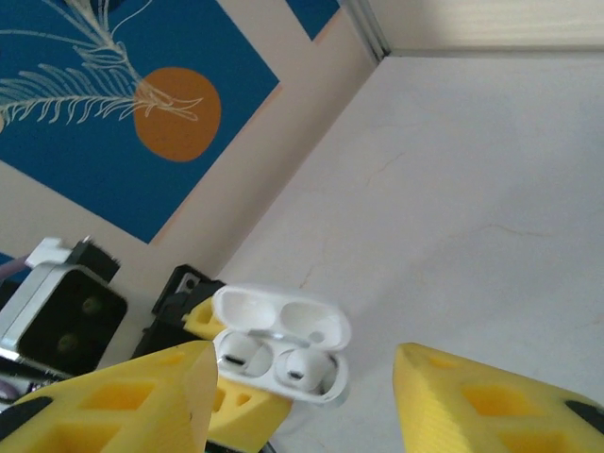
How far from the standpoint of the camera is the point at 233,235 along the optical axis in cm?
81.1

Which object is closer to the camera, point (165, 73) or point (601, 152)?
point (601, 152)

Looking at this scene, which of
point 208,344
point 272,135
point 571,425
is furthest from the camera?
point 272,135

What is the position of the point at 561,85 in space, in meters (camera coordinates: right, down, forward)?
(0.381, -0.203, 0.532)

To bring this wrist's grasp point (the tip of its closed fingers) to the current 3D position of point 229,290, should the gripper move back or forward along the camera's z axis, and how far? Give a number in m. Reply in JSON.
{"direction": "forward", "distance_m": 0.060}

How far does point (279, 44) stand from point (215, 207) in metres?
0.345

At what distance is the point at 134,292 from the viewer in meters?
0.725

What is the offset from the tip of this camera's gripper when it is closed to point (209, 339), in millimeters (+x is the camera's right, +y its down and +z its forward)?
(-47, 23, 92)

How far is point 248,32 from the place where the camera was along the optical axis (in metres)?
0.674

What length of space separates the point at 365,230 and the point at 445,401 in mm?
538

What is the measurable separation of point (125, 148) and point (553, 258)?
64.2 cm

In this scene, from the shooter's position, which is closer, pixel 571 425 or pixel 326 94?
pixel 571 425

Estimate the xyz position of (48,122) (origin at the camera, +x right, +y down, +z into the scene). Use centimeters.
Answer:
(-37.6, -15.4, 54.9)

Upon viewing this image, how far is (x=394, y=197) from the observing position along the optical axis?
23.48 inches

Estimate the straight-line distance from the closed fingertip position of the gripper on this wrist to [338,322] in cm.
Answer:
5.1

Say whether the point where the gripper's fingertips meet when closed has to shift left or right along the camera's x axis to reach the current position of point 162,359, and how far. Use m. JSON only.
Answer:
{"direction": "left", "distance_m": 0.031}

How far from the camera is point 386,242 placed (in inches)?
22.11

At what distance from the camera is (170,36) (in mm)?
602

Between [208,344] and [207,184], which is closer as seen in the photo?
[208,344]

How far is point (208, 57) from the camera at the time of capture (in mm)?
648

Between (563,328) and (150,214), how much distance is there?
64.5cm

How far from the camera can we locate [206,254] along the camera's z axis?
0.788 m

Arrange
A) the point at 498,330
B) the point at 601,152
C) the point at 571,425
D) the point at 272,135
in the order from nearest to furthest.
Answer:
the point at 571,425, the point at 498,330, the point at 601,152, the point at 272,135

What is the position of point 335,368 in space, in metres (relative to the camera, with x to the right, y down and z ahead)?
(0.014, 0.056, 0.145)

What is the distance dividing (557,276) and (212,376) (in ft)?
1.465

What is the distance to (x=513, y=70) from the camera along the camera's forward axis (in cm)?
59.4

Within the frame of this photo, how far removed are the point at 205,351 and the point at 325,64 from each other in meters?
0.806
